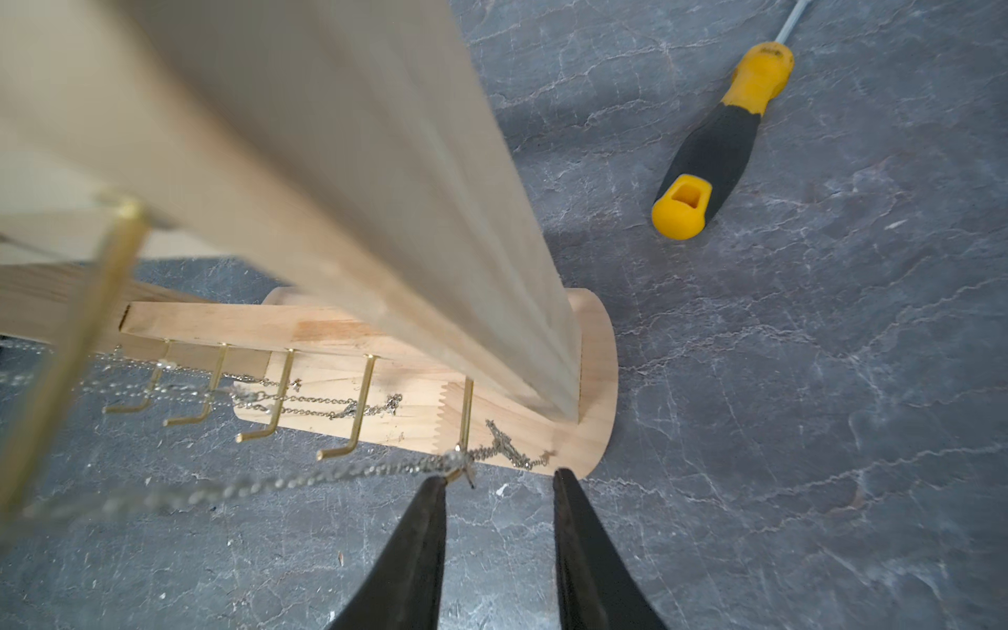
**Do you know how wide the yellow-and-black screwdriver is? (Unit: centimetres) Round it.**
Something like 3 centimeters.

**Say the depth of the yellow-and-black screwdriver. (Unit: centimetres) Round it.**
17 centimeters from the camera.

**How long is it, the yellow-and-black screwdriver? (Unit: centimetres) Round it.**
Roughly 12 centimeters.

